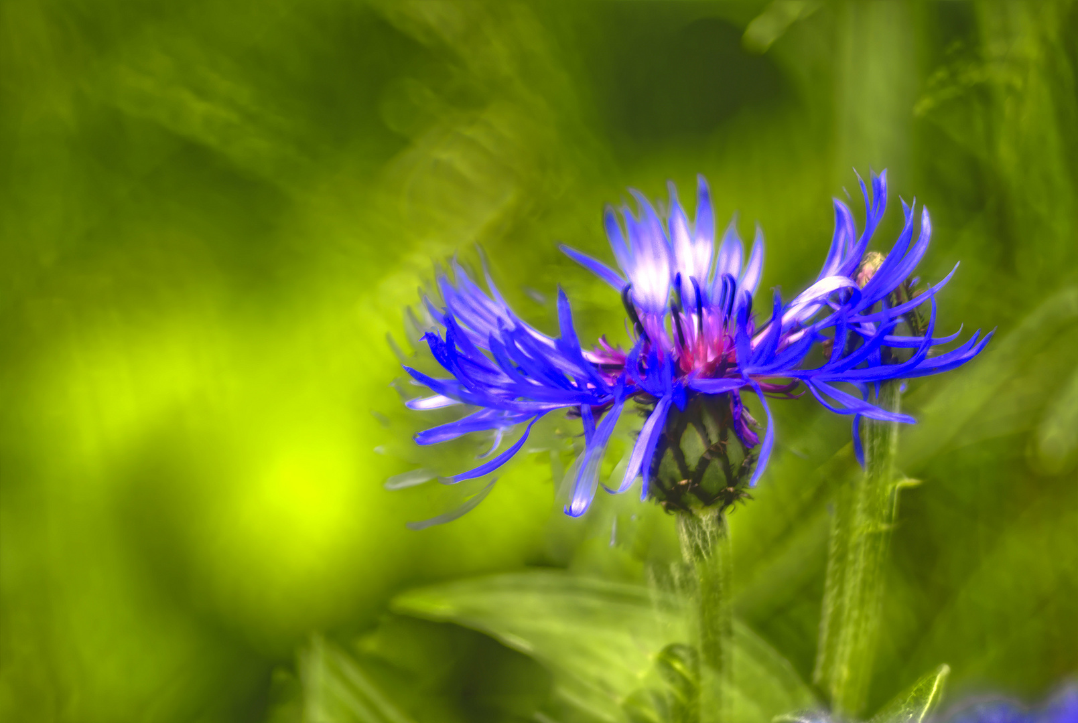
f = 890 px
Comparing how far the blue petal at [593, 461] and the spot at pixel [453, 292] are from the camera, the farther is the spot at pixel [453, 292].
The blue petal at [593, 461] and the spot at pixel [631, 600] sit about 4.3 centimetres from each other.
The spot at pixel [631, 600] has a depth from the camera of 13.2 centimetres.
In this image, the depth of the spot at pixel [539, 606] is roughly 13.2 centimetres.
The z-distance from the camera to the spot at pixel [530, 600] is 13.3 centimetres.
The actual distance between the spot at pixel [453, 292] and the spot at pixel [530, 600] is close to 4.8 centimetres.
